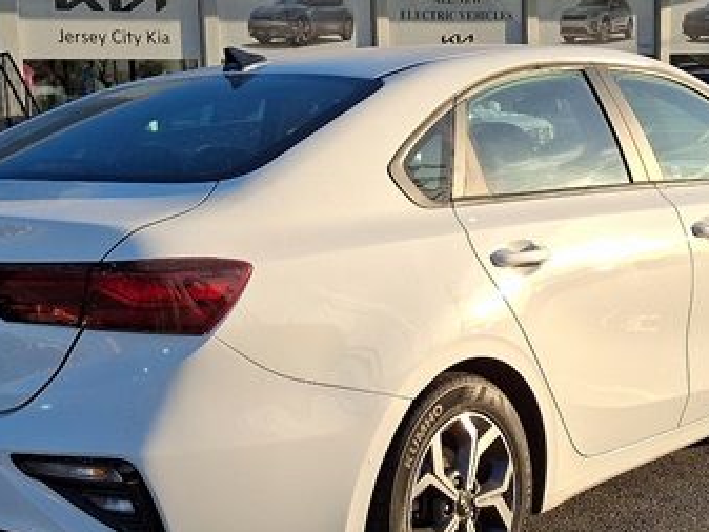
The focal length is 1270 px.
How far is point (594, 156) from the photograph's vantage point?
4253 mm

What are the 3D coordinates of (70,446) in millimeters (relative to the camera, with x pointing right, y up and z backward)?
(-638, -406, -2824)

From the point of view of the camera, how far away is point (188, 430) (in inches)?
112

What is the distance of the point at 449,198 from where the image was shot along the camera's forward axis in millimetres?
3626

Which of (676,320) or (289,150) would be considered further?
(676,320)

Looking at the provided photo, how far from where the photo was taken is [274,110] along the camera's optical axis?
375 centimetres

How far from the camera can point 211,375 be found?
287 centimetres

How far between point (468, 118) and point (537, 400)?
0.86 metres

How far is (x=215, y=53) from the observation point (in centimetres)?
1941

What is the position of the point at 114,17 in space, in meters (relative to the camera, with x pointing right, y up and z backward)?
(-3.53, 3.64, -18.83)

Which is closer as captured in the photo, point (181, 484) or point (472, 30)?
point (181, 484)

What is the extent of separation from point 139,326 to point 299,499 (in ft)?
1.91

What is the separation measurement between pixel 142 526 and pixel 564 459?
1.49 meters

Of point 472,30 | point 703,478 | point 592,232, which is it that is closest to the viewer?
point 592,232

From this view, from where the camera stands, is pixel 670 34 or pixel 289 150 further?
pixel 670 34

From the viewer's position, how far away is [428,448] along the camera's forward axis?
3337 mm

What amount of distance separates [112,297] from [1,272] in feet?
0.98

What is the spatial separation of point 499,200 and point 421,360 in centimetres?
72

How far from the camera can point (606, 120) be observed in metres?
4.35

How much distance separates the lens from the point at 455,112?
3782mm

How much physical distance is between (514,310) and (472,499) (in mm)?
540

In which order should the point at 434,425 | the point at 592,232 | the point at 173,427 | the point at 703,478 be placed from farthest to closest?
the point at 703,478 > the point at 592,232 > the point at 434,425 > the point at 173,427

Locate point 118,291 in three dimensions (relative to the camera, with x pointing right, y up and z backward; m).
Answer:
(-0.53, -0.06, -2.85)
